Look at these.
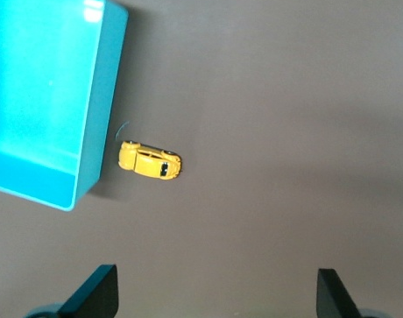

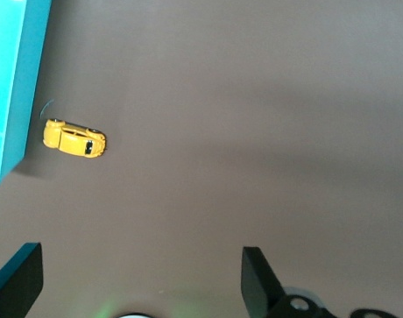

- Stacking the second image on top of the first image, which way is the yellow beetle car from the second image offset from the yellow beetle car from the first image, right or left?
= left
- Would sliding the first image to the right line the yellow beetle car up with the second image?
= no
